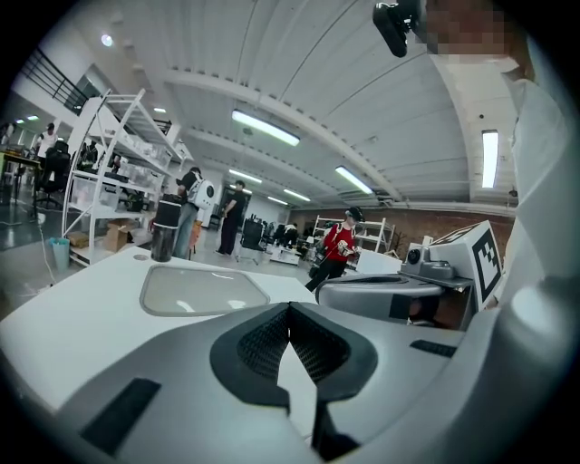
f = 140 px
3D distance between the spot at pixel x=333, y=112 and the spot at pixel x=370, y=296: 2.6 m
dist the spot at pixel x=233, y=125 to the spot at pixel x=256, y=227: 2.5 m
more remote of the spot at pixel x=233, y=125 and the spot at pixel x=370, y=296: the spot at pixel x=233, y=125
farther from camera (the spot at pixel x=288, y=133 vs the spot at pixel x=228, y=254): the spot at pixel x=228, y=254
